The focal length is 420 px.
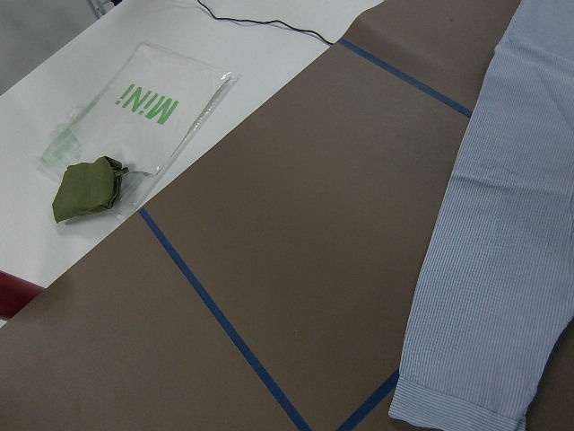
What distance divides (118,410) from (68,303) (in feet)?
0.56

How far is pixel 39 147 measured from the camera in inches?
34.91

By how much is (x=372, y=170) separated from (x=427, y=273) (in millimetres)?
151

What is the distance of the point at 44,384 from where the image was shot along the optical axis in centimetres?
51.9

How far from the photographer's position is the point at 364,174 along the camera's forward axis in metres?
0.53

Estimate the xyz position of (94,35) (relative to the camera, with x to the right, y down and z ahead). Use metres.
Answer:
(-0.475, -0.449, 1.024)

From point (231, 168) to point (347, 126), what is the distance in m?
0.17

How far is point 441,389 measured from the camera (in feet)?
1.31

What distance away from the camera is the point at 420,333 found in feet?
1.41

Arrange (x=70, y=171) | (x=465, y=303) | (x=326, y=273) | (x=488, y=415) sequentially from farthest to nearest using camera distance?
(x=70, y=171), (x=326, y=273), (x=465, y=303), (x=488, y=415)

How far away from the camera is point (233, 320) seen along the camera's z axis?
1.613 feet

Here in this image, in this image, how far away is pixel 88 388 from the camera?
50.2 centimetres

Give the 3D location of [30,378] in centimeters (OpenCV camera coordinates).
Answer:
(-32.6, 20.4, 52.8)

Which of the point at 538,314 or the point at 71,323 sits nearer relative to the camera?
the point at 538,314

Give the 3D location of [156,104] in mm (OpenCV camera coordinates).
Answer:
(-267, -231, 852)

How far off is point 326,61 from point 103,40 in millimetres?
652

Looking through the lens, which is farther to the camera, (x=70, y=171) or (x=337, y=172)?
(x=70, y=171)

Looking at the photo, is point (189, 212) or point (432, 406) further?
point (189, 212)

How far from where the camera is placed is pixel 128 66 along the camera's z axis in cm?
93.1

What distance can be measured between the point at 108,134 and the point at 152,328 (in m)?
0.49

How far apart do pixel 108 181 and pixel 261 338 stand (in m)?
0.43

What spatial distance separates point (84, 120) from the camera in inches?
34.95

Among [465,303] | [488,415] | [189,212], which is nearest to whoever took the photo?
[488,415]
